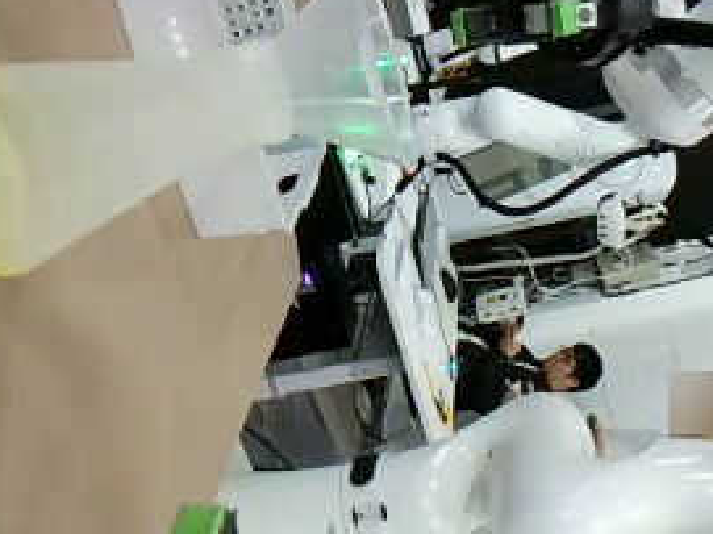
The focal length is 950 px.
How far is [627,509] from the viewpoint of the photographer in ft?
2.663

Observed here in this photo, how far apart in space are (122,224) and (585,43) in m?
0.351

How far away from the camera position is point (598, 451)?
0.883m

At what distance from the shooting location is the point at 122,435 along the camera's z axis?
551 mm

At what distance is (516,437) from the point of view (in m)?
0.905

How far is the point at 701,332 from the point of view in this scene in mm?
4545

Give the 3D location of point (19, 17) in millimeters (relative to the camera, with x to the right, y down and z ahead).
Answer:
(-201, -143, 524)

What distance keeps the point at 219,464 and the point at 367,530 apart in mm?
257

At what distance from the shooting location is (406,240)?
2.312 m

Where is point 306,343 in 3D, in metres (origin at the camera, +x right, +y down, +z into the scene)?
(-0.162, 0.241, 3.024)

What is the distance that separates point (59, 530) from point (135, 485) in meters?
0.097

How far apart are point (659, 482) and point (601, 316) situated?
13.936 ft

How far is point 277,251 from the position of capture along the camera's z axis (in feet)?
3.076

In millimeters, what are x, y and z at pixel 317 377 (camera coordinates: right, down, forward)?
(-100, 269, 2322)

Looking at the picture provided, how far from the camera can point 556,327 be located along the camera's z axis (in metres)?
5.016

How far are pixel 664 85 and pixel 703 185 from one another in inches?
172.24

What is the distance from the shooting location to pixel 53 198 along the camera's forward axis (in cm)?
47.4

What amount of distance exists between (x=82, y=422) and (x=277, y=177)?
0.302 m

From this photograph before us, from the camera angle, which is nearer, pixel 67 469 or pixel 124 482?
pixel 67 469

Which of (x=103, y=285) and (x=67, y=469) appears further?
(x=103, y=285)
